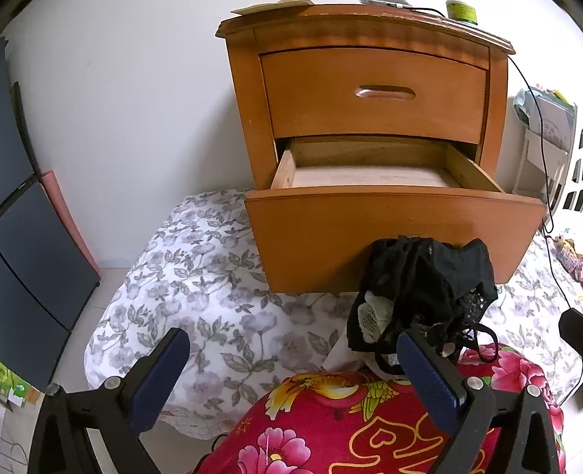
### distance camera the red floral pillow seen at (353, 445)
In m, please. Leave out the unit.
0.128

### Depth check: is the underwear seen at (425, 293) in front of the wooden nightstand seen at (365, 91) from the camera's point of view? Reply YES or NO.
YES

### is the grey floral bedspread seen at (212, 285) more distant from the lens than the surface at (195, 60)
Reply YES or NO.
NO

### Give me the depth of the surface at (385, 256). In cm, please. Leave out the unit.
22.2

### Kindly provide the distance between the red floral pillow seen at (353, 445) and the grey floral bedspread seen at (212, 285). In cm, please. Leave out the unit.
45.1

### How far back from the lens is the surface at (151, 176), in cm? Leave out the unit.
89.0

